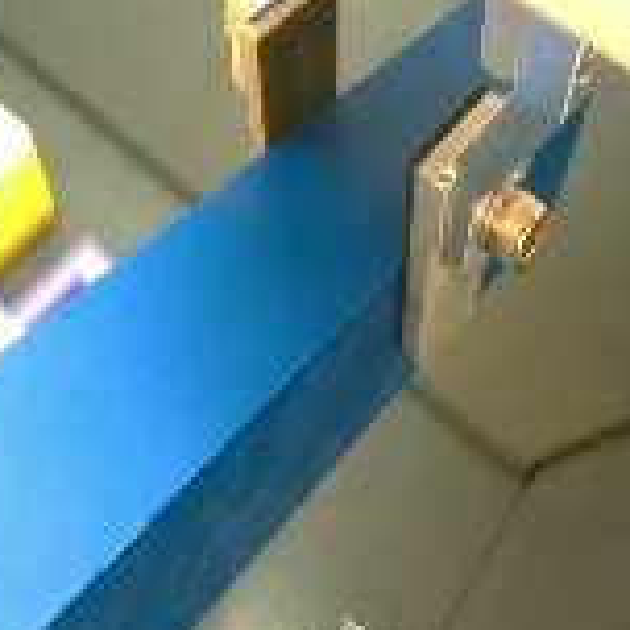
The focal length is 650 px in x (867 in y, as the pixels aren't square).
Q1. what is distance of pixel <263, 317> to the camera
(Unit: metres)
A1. 0.112 m.

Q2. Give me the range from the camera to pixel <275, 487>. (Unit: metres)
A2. 0.119 m.

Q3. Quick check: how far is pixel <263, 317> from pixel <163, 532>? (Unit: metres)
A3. 0.033 m.

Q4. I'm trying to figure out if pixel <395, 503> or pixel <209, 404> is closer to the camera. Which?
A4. Pixel <209, 404>.

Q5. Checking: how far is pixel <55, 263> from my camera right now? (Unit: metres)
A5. 0.467 m.

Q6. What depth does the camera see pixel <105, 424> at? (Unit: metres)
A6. 0.099 m.

